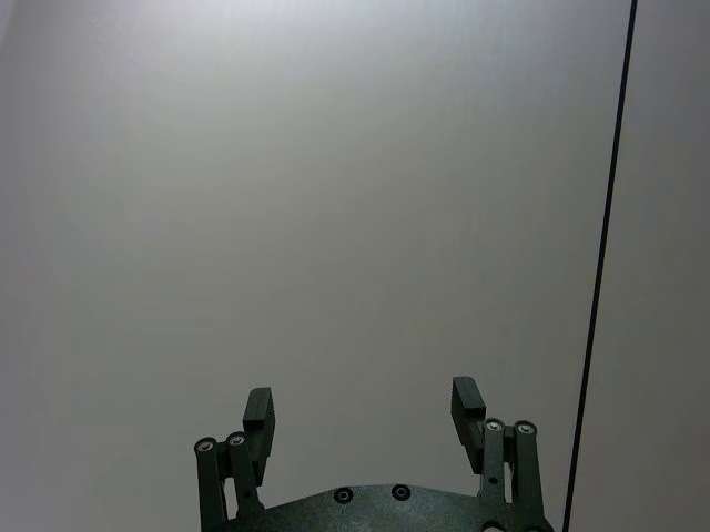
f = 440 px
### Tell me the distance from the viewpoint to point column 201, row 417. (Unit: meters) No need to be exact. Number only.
0.48

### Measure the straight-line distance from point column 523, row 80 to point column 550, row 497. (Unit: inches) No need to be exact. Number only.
14

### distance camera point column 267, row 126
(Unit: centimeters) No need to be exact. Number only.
51

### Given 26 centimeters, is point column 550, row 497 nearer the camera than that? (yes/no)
no

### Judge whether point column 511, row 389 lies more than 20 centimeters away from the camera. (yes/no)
yes

